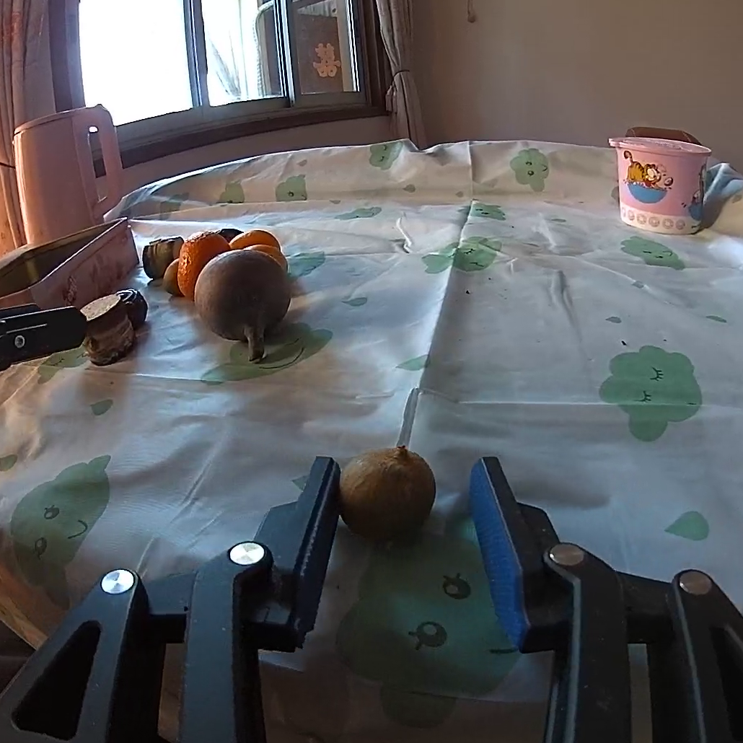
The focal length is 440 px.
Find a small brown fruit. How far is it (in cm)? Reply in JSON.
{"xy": [387, 487], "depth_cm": 10.1}
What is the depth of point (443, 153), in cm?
48.7
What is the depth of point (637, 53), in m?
1.70
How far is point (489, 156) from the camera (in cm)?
46.9
